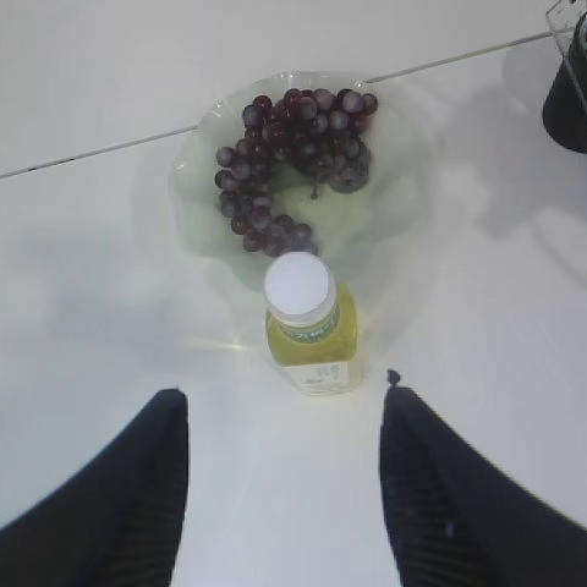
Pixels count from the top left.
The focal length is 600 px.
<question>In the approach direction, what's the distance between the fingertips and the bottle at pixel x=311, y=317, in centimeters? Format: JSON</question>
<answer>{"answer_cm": 20.5}</answer>
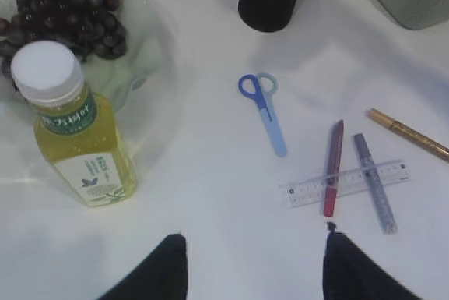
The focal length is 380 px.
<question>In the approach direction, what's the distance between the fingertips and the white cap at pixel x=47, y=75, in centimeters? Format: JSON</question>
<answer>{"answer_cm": 14.7}</answer>
